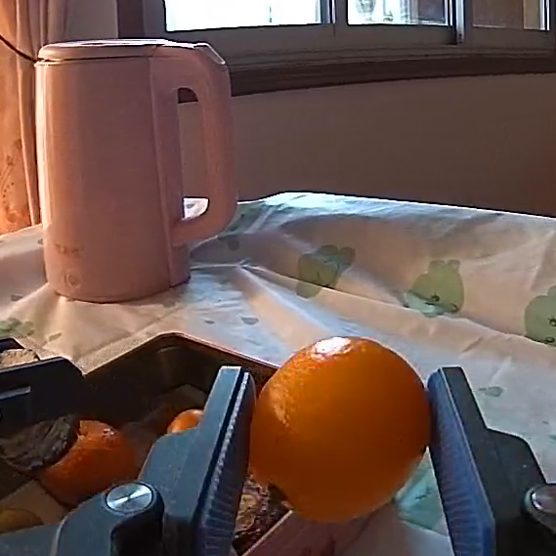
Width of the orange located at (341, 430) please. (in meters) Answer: 0.034 meters
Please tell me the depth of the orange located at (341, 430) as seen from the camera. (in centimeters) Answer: 10.5 centimeters
